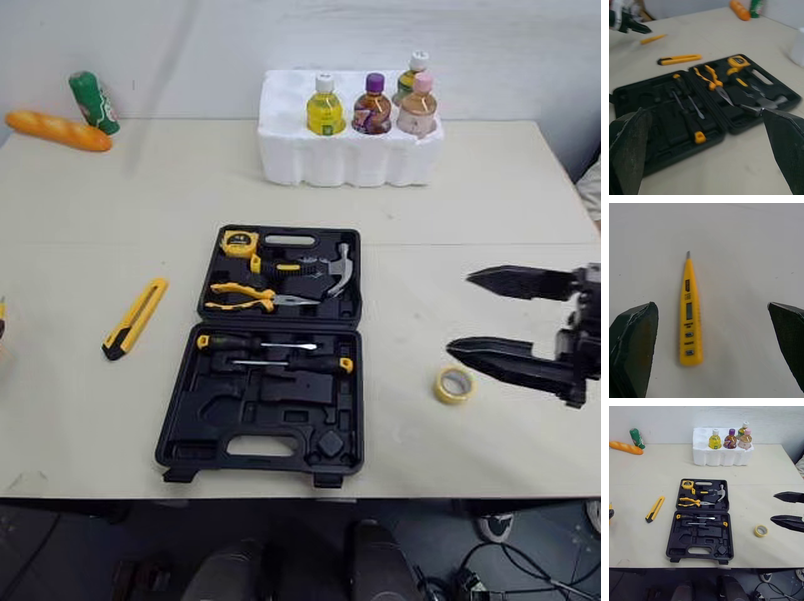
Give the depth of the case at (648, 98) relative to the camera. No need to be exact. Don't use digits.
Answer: three hundred seventy-six millimetres
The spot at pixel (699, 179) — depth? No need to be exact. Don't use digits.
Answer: two hundred sixty-one millimetres
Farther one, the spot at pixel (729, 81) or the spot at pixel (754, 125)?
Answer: the spot at pixel (729, 81)
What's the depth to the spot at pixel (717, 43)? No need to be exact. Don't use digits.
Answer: six hundred eighteen millimetres
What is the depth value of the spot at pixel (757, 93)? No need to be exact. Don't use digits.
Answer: three hundred seventy-three millimetres
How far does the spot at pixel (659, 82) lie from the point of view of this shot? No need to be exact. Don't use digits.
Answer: four hundred twelve millimetres
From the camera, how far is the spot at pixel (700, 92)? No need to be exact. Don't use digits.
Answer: three hundred seventy-three millimetres
